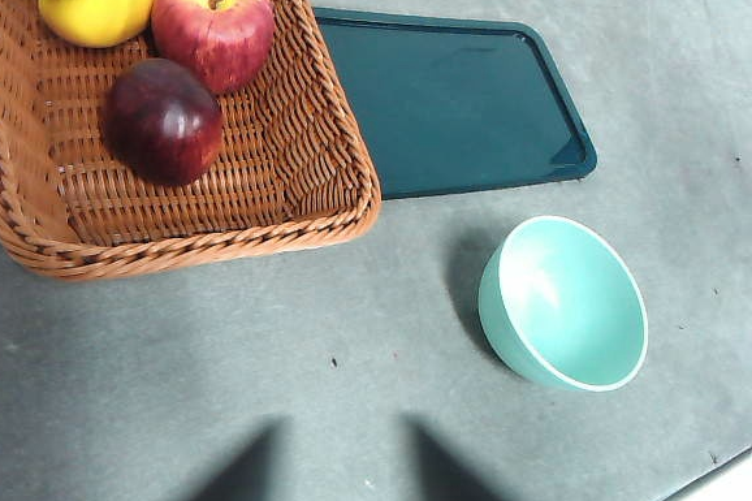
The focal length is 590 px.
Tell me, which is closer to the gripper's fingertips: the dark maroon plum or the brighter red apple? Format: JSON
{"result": "dark maroon plum"}
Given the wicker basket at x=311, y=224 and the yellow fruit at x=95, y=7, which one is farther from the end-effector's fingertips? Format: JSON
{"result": "yellow fruit"}
